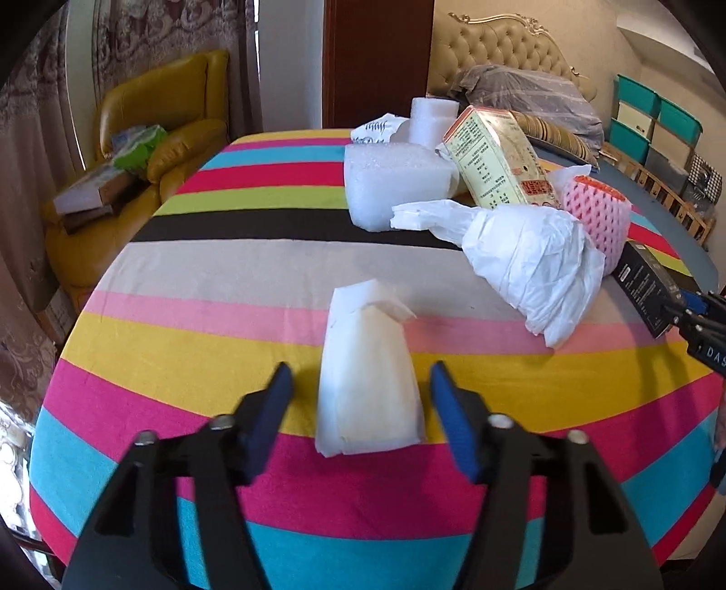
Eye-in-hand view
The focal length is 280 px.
- foreground pick, the point at (498, 318) vs the point at (267, 213): The point at (498, 318).
- measured distance the point at (340, 500) to the point at (498, 318): 12.6 cm.
- the point at (376, 222) depth: 19.2 cm.
- measured depth of the point at (471, 230): 14.1 cm.
- depth to the point at (455, 301): 15.8 cm.
- the point at (567, 240) depth estimate: 11.0 cm.
- depth reading for the point at (340, 500): 9.0 cm.
